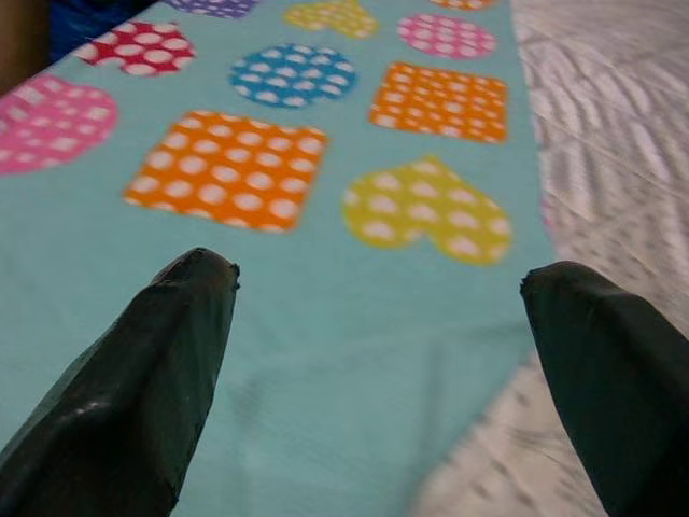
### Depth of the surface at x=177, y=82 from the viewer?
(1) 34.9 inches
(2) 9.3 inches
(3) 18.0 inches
(3) 18.0 inches

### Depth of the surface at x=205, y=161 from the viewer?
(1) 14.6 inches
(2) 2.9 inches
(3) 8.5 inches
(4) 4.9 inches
(1) 14.6 inches

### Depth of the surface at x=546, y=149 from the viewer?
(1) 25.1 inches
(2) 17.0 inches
(2) 17.0 inches

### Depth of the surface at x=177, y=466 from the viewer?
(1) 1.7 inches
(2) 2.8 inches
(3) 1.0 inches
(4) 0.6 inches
(2) 2.8 inches

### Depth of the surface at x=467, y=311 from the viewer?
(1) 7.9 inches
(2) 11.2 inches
(2) 11.2 inches

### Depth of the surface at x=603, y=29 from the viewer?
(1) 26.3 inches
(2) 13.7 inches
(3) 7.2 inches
(1) 26.3 inches

